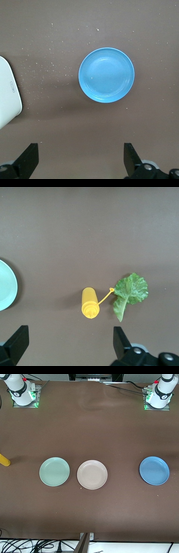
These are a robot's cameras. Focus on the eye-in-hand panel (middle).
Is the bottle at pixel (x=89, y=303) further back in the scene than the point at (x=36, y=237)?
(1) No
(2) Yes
1
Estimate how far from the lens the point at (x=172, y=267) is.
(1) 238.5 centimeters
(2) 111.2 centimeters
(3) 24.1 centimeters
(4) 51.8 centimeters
4
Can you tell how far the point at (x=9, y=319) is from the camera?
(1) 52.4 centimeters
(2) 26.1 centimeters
1
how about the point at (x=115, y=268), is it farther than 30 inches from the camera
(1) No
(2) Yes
1
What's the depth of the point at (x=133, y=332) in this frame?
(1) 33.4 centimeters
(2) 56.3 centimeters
2
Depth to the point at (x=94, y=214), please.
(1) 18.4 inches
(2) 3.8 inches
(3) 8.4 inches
1
